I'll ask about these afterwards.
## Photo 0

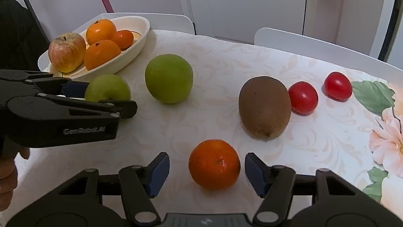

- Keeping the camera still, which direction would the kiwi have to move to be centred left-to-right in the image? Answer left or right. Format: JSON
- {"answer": "left"}
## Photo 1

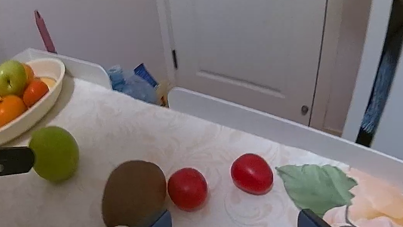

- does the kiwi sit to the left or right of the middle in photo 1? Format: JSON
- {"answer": "left"}
